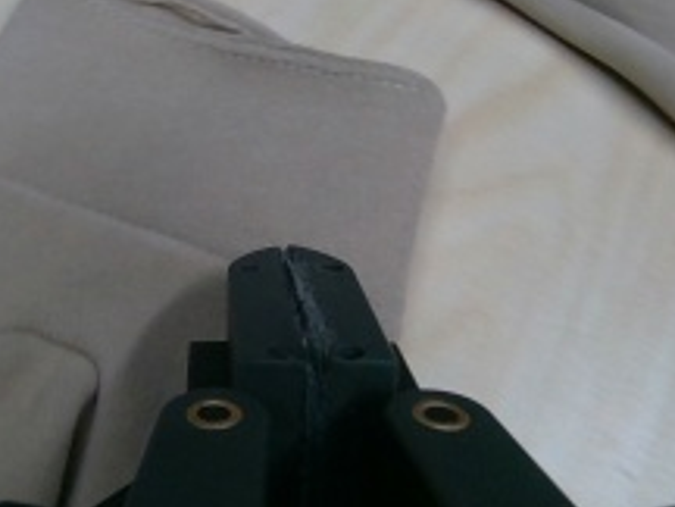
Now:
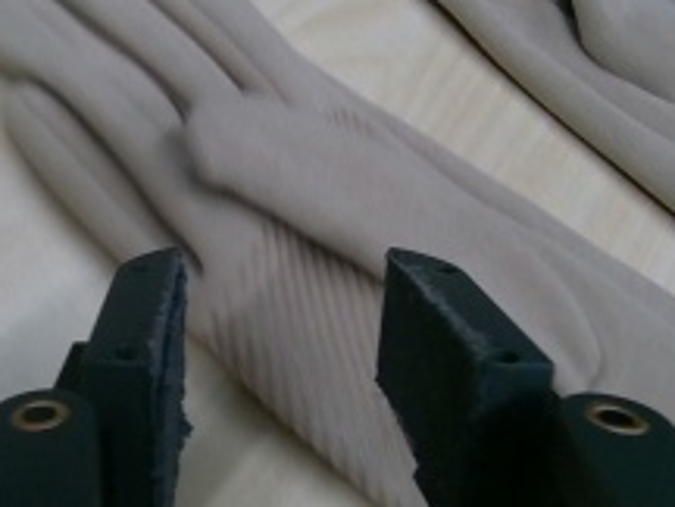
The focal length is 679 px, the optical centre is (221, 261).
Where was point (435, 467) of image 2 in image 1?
on the gripper
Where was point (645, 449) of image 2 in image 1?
on the gripper
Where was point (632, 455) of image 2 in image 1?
on the gripper
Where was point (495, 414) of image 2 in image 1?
on the gripper
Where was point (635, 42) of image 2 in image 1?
out of view
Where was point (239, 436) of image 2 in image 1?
out of view
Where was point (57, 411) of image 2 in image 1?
on the gripper
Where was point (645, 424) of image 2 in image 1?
on the gripper
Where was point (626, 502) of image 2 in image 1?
on the gripper
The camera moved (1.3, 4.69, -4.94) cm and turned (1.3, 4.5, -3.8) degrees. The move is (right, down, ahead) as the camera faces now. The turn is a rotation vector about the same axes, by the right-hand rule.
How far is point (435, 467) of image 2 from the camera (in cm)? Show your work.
Same point in image 1: it moves with the camera, so can't triangulate
Depth by eye ≈ 8.2 cm
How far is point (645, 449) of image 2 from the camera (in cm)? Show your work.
Same point in image 1: it moves with the camera, so can't triangulate
Depth by eye ≈ 6.4 cm
